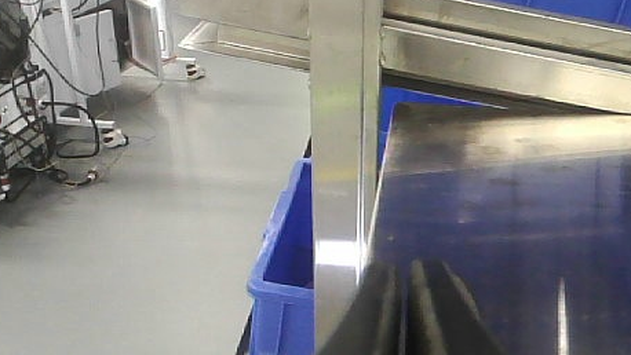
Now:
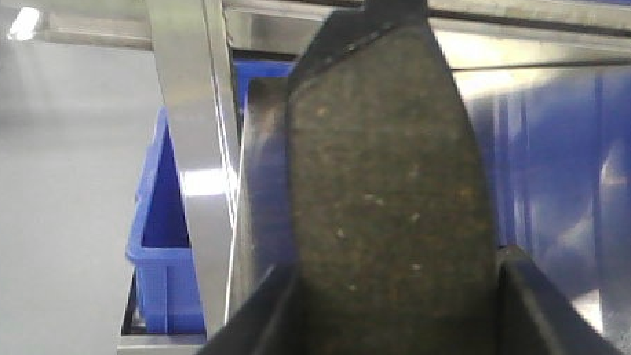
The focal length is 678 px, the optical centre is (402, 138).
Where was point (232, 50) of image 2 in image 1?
[383, 71]
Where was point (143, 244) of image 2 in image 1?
[266, 278]
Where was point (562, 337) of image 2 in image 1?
on the gripper
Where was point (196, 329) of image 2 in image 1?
out of view
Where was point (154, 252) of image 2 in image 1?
[276, 287]
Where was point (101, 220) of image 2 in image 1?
[221, 281]
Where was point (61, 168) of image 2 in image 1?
[193, 228]
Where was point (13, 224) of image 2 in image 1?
[141, 274]
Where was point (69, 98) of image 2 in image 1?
[210, 166]
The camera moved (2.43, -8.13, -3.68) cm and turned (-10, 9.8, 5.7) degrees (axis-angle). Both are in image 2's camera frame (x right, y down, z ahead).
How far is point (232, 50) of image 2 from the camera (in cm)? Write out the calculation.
Match in image 1: (383, 71)
Lens distortion: small
Corrected for the turn = (383, 71) rotated by (10, -9.8, -5.7) degrees = (249, -46)
Disparity in y = -46 − 50 = -96 px
Pixels from centre = -46 − 138 = -184 px
Depth = (focal length × move down − pixels from centre × move ahead) ÷ disparity = (678 × (-8.13) − (-184) × (-3.68)) ÷ (-96) = (-5512.14 − 677.12) ÷ (-96) = -6189.26 ÷ (-96) = 64.5 cm
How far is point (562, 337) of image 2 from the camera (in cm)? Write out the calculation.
Match in image 1: it moves with the camera, so can't triangulate
Depth by eye ≈ 9.0 cm
